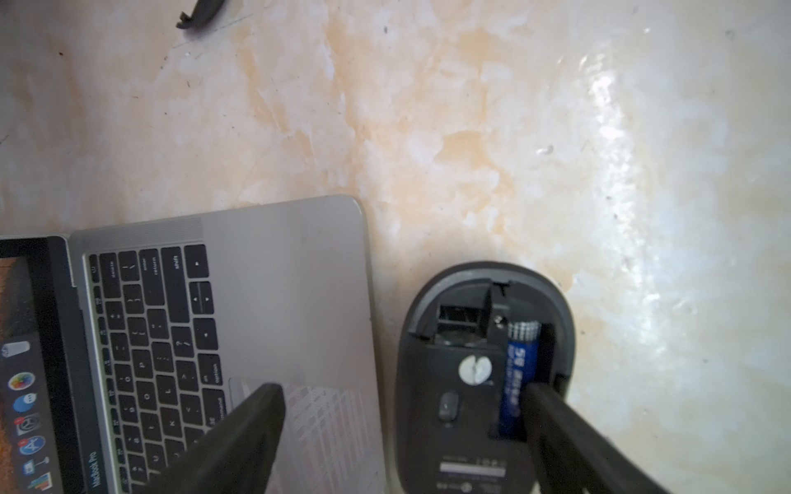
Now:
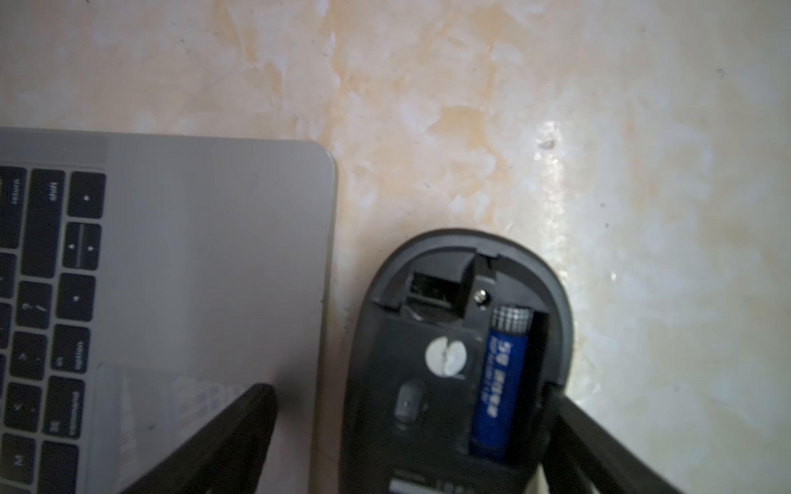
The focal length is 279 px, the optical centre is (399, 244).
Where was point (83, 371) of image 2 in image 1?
[221, 383]
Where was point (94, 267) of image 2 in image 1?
[212, 311]
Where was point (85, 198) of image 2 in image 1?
[196, 263]
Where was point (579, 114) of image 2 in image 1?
[574, 114]
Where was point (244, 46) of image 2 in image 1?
[277, 121]
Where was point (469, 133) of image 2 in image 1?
[471, 155]
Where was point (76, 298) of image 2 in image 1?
[205, 334]
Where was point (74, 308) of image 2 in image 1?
[206, 342]
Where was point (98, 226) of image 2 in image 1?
[208, 282]
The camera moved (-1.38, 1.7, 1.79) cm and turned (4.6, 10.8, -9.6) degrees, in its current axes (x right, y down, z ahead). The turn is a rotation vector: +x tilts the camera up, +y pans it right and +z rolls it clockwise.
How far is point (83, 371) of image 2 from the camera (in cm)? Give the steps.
Match in image 1: (221, 383)
Lens distortion: small, but non-square pixels can throw off triangulation
Estimated depth ≈ 10.6 cm
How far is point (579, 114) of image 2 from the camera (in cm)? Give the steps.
Match in image 1: (574, 114)
Lens distortion: small, but non-square pixels can throw off triangulation
Estimated depth ≈ 9.9 cm
